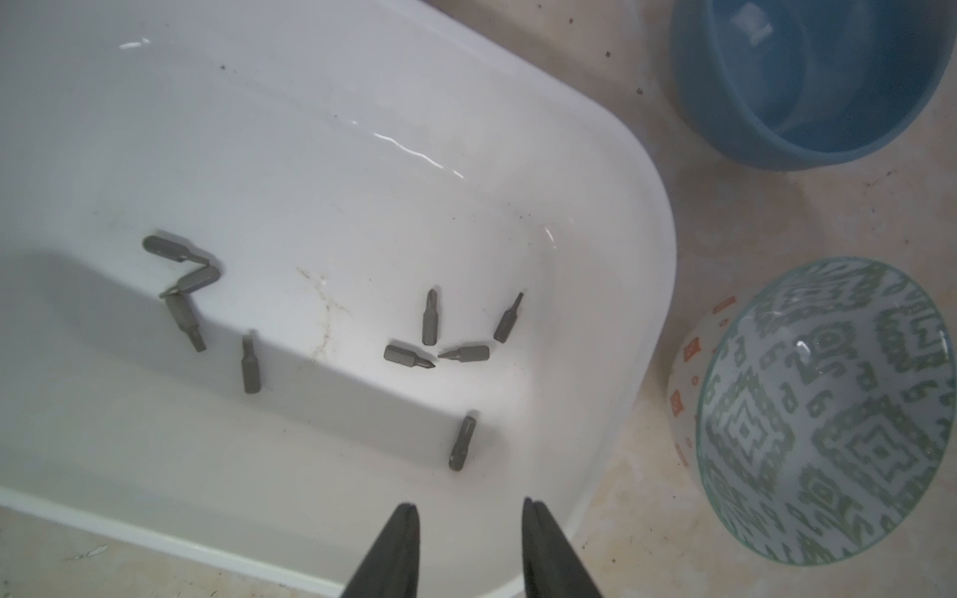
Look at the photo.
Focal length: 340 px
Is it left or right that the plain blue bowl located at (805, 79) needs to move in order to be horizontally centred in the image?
left
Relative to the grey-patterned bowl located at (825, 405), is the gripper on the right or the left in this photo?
left
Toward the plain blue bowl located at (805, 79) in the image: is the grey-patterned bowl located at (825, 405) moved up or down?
up
